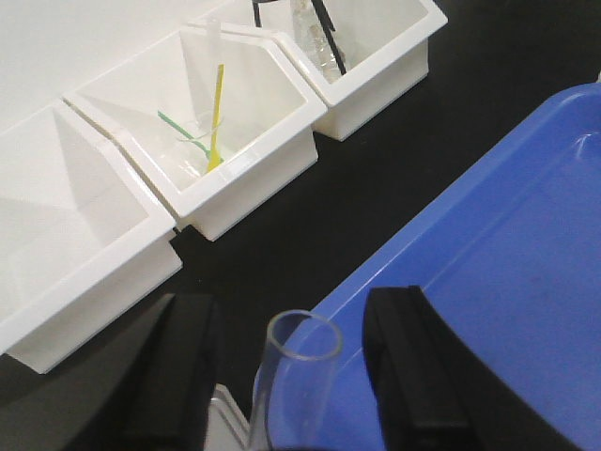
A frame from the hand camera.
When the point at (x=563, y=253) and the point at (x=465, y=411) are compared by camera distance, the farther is the point at (x=563, y=253).
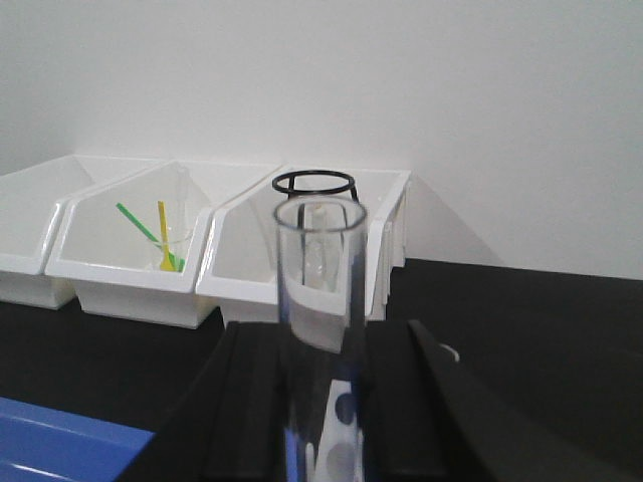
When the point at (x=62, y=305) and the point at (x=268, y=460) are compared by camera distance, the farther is the point at (x=62, y=305).
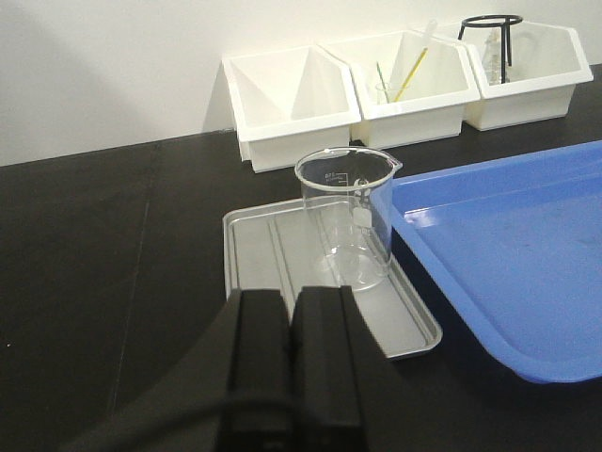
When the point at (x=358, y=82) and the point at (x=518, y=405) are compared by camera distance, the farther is the point at (x=358, y=82).
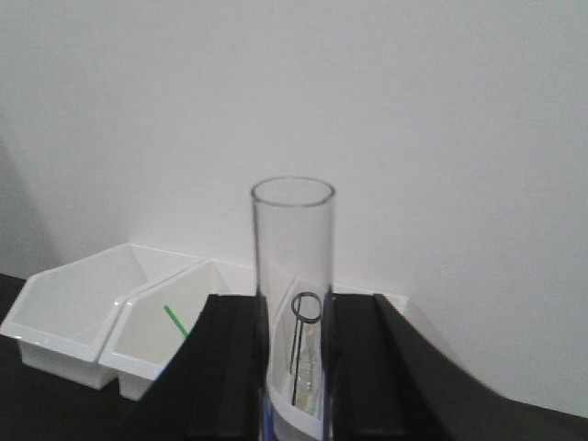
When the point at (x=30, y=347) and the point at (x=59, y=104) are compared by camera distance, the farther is the point at (x=59, y=104).
